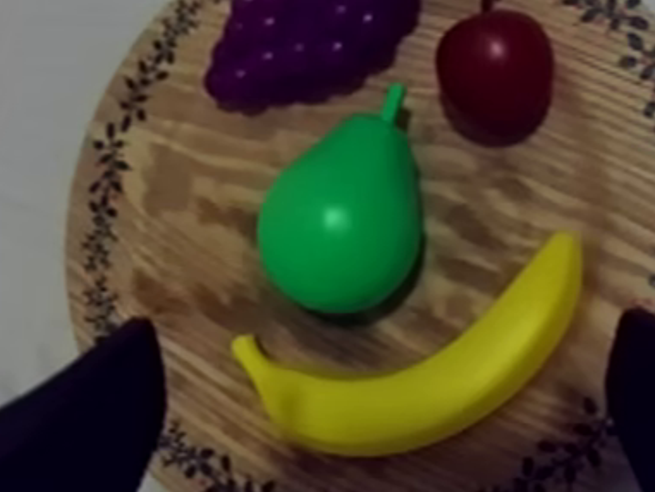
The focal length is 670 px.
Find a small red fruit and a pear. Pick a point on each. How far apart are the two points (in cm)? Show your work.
Small red fruit: at (494, 66), depth ≈ 25.9 cm
Pear: at (341, 217), depth ≈ 24.8 cm
Difference in the image plane ≈ 8.5 cm
Depth difference = 25.9 - 24.8 = 1.1 cm
Distance = √(difference in the image plane² + depth difference²) = √(8.5² + 1.1²) = 8.6 cm
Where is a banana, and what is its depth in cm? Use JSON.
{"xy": [432, 372], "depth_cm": 24.9}
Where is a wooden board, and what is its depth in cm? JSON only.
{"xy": [171, 217], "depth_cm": 33.4}
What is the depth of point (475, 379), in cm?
24.3
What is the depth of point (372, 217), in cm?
25.0
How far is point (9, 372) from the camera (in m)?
0.351
